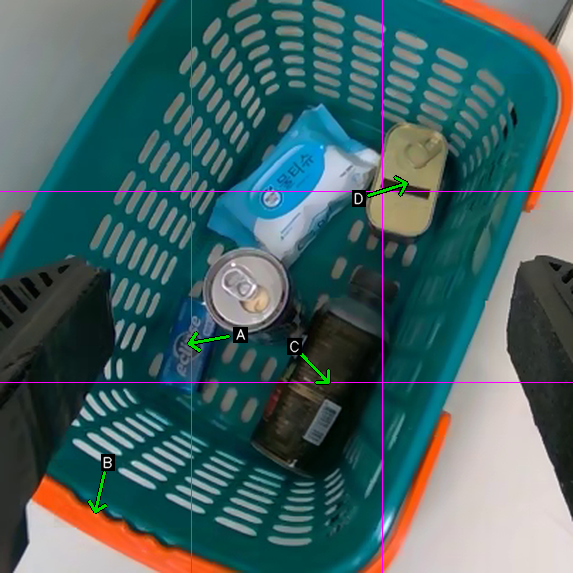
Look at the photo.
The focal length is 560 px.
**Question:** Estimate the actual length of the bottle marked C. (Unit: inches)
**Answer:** 6.4 in

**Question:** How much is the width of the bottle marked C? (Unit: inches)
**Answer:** 2.5 in

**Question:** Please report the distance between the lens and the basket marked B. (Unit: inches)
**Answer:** 11.4 in

